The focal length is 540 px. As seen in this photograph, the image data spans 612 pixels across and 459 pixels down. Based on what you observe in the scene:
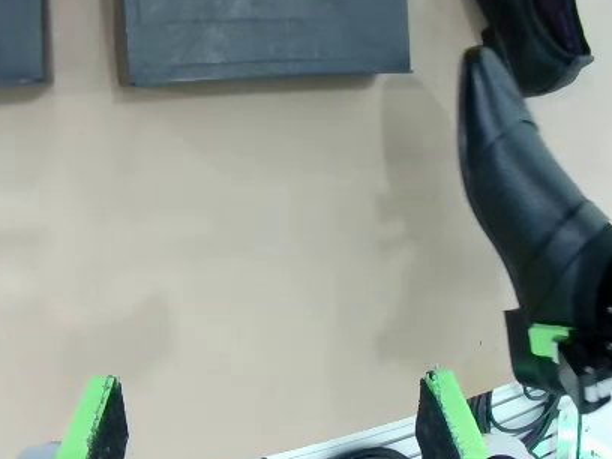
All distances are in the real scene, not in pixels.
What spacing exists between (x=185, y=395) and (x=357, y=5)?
0.33 metres

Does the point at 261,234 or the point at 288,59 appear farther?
the point at 261,234

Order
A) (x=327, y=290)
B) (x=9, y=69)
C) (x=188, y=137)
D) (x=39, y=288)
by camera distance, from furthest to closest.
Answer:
1. (x=327, y=290)
2. (x=188, y=137)
3. (x=39, y=288)
4. (x=9, y=69)

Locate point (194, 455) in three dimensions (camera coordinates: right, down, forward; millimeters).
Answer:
(-88, 183, 407)

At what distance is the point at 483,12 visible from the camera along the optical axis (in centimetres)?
49.2

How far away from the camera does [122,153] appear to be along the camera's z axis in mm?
392

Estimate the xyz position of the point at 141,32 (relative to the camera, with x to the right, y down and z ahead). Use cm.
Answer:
(-10.7, -13.2, 33.3)

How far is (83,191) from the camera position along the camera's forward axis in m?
0.38

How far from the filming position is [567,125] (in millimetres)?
544

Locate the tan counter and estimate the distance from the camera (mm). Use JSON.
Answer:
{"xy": [152, 278], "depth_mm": 399}

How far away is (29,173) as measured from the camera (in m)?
0.37

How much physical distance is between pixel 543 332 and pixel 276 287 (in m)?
0.21

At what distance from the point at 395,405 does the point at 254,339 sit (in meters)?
0.15

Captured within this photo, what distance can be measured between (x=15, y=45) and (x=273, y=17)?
178mm

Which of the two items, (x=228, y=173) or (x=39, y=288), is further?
(x=228, y=173)

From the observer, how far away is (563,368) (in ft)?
1.05

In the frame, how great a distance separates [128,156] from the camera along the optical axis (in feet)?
1.29

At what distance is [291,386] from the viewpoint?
0.43 metres
